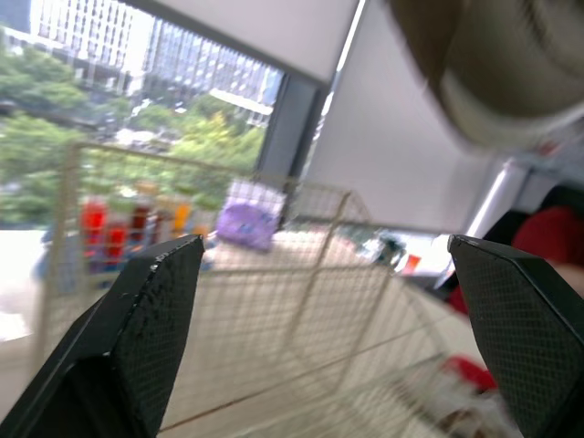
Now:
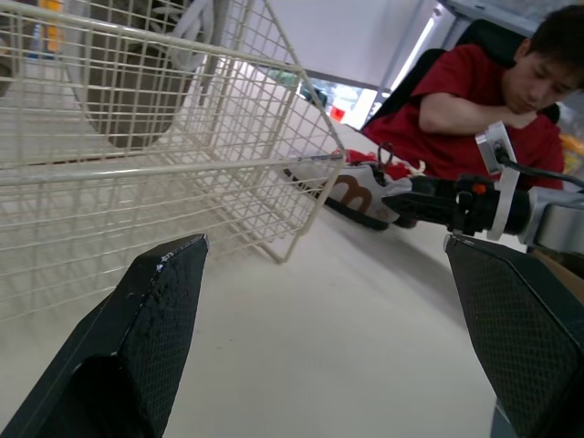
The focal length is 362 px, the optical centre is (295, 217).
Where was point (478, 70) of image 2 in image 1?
[574, 237]
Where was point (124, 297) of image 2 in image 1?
on the gripper
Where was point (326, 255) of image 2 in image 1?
out of view
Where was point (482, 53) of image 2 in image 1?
[574, 219]
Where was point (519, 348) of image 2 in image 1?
on the gripper
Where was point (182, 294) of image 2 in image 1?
on the gripper
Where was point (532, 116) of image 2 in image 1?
out of view
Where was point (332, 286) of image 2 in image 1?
out of view
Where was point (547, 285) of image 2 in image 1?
on the gripper
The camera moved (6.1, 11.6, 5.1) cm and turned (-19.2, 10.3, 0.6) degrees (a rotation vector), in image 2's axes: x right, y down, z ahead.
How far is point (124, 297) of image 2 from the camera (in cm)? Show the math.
In image 1: it moves with the camera, so can't triangulate
Estimated depth ≈ 6.4 cm
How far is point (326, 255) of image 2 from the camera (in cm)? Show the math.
In image 1: out of view, so can't triangulate
Estimated depth ≈ 32.7 cm
